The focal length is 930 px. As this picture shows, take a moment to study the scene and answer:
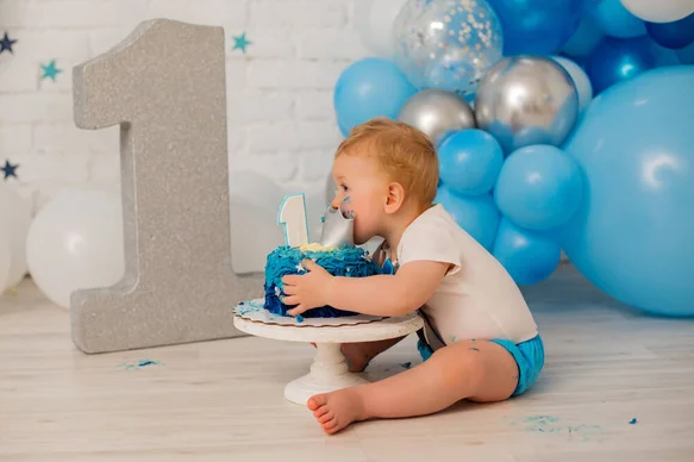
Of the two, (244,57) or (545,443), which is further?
(244,57)

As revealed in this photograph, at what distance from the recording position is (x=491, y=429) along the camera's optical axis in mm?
1542

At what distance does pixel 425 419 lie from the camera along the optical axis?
1595 millimetres

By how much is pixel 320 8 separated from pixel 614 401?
74.1 inches

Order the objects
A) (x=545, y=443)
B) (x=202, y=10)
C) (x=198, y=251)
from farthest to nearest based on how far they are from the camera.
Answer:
(x=202, y=10)
(x=198, y=251)
(x=545, y=443)

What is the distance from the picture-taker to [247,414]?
1.63 metres

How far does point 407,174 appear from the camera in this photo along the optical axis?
1704 mm

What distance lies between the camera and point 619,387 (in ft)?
5.85

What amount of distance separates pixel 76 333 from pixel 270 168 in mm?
1235

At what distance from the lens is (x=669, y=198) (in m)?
2.16

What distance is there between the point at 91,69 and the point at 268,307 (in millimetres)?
730

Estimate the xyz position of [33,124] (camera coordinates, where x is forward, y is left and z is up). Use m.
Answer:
(3.09, 1.04, 0.35)

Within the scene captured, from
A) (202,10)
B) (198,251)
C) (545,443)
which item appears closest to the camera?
(545,443)

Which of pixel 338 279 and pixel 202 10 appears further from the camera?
pixel 202 10

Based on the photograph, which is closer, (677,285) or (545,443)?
(545,443)

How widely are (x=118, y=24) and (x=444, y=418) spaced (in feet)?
6.48

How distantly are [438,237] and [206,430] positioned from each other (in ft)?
1.70

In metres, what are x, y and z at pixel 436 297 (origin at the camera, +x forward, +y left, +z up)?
(1.72, -0.17, -0.12)

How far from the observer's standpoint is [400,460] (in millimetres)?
1395

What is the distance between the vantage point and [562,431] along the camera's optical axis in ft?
5.00

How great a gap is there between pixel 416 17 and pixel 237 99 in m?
0.94

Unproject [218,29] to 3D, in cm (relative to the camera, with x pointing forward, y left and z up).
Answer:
(219, 30, 48)

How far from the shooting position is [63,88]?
10.1ft
